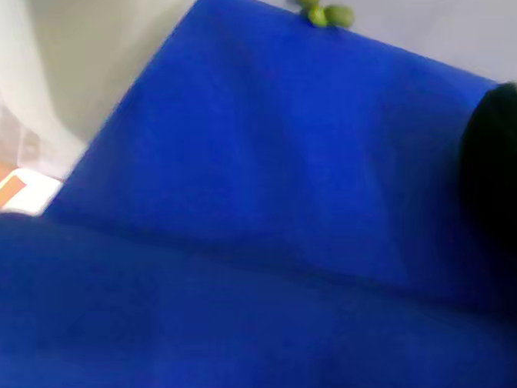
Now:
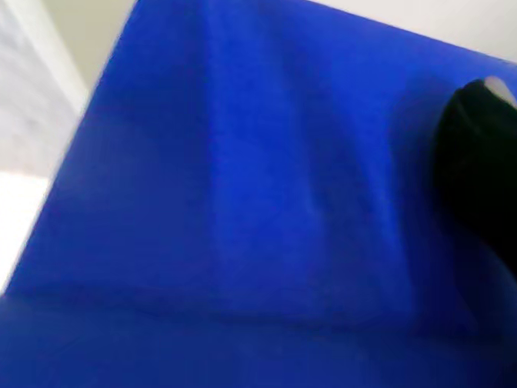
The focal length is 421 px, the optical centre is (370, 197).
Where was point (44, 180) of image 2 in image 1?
out of view
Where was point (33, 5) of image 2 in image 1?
out of view
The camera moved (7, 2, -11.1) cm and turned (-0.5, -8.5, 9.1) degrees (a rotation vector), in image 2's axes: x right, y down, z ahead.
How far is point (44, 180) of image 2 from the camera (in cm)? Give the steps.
In image 1: out of view, so can't triangulate
Depth by eye ≈ 43.4 cm
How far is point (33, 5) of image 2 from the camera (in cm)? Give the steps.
In image 1: out of view, so can't triangulate
Depth by eye ≈ 18.6 cm
